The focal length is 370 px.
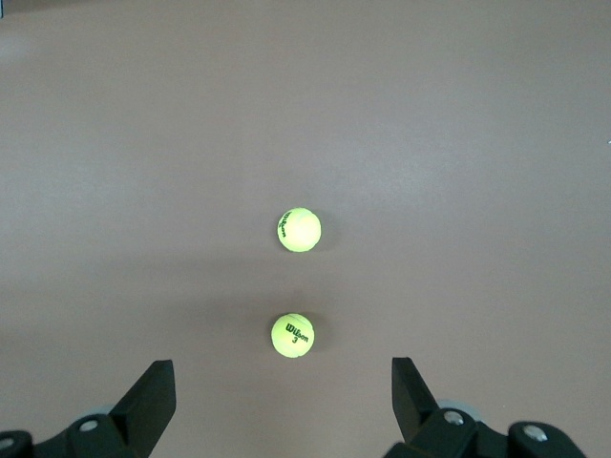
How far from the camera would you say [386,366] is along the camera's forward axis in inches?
24.50

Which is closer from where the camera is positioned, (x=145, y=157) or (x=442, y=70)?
(x=442, y=70)

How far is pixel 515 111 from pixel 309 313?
463mm

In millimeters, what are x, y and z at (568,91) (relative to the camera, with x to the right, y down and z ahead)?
(405, -217, 569)

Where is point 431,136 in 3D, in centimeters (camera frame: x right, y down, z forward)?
(19.6, -14.9, 58.7)

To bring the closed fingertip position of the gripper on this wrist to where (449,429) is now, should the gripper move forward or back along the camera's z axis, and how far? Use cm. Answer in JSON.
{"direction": "back", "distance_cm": 6.5}

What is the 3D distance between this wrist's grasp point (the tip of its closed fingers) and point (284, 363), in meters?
0.50

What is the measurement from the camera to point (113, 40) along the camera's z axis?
607 mm

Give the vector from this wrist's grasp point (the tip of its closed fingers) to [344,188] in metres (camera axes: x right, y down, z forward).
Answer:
(0.070, -0.128, 0.440)

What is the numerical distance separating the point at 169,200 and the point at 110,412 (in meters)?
0.55

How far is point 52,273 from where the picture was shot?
0.65 m

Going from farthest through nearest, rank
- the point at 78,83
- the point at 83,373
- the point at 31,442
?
the point at 83,373, the point at 78,83, the point at 31,442

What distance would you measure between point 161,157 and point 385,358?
0.51 meters

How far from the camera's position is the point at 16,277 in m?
0.65

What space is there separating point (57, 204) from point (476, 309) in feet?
2.41

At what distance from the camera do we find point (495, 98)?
22.70 inches

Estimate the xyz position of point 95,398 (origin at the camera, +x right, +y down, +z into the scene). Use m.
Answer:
(-0.381, 0.302, 0.658)

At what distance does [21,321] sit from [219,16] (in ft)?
2.07

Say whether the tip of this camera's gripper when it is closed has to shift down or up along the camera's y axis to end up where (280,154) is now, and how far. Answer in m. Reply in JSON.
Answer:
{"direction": "up", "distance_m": 0.185}

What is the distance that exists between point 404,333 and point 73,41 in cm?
73.7

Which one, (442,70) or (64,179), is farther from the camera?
(64,179)

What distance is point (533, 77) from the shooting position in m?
0.57

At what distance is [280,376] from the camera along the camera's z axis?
0.64 meters

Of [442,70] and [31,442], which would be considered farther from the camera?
[442,70]

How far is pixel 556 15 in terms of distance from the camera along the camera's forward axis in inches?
22.09

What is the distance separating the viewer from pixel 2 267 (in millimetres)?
651

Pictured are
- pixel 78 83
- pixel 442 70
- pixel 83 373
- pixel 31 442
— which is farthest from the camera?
pixel 83 373
